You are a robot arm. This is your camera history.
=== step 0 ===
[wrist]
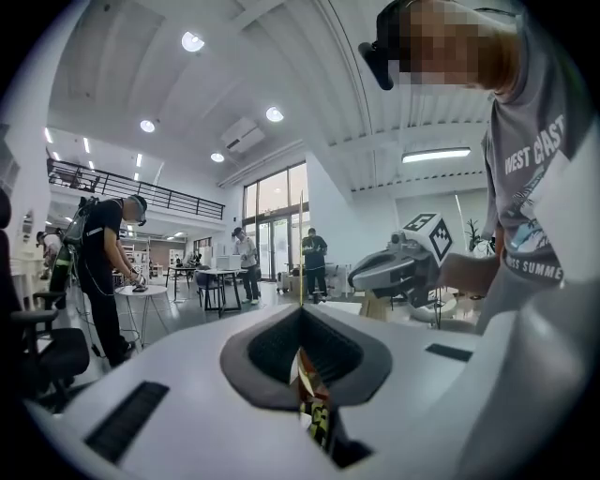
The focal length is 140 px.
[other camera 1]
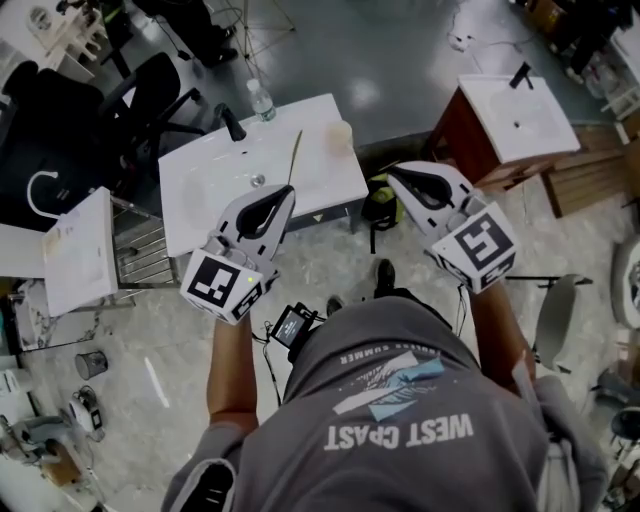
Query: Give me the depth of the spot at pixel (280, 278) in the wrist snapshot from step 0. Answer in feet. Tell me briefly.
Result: Depth: 12.3 feet.
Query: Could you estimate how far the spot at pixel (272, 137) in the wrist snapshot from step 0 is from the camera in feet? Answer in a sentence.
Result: The spot at pixel (272, 137) in the wrist snapshot from step 0 sits about 14.5 feet away.
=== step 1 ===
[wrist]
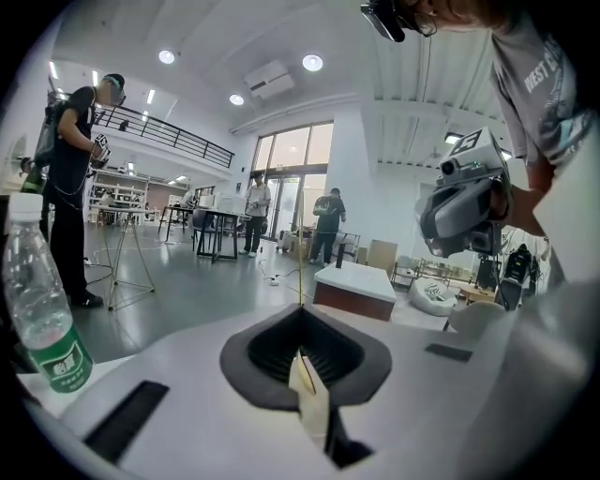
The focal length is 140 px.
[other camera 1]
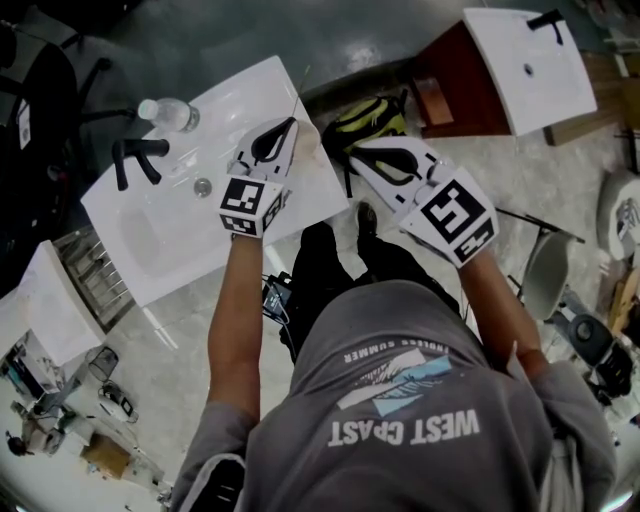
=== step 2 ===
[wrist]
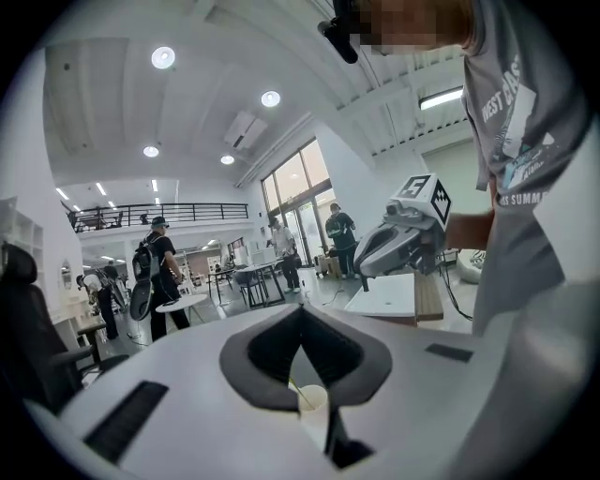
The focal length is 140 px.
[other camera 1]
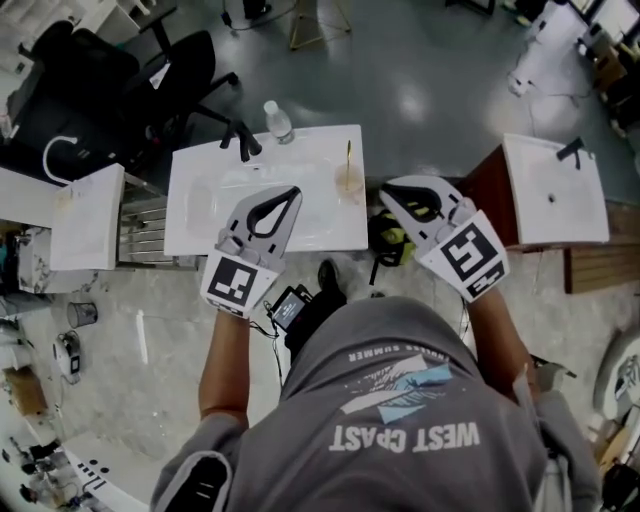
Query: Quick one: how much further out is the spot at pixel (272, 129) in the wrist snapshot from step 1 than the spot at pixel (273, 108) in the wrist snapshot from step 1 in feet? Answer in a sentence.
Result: It's 2.7 feet deeper.
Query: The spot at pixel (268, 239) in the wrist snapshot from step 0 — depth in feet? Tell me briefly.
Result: Estimated at 17.6 feet.
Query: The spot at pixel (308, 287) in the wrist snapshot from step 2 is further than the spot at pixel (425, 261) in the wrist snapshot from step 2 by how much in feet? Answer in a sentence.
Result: The gap is 9.2 feet.
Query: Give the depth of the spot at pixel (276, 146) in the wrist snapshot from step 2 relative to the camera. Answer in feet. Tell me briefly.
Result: About 15.0 feet from the camera.
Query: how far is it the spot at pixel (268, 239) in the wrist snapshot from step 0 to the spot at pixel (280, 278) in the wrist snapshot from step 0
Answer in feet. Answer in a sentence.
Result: I'd say 6.7 feet.
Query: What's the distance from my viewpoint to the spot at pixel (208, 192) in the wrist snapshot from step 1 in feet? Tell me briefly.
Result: 21.8 feet.
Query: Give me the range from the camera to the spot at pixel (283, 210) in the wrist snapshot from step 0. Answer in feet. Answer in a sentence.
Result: It's roughly 16.8 feet from the lens.
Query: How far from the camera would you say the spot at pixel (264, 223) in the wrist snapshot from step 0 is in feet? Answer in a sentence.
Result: The camera is 18.1 feet from the spot at pixel (264, 223) in the wrist snapshot from step 0.
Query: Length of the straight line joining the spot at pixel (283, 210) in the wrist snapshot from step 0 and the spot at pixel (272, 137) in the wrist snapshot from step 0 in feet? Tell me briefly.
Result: Best guess: 9.0 feet.
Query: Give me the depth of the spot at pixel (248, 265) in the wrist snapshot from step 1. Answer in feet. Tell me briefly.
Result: Depth: 6.9 feet.
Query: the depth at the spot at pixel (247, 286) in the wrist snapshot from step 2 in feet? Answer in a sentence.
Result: I'd estimate 7.7 feet.
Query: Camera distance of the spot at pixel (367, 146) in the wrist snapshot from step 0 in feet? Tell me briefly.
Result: Close to 5.5 feet.
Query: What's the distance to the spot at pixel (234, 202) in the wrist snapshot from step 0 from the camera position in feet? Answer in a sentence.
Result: The depth is 20.1 feet.
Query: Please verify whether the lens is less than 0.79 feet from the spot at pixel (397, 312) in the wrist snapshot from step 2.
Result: no
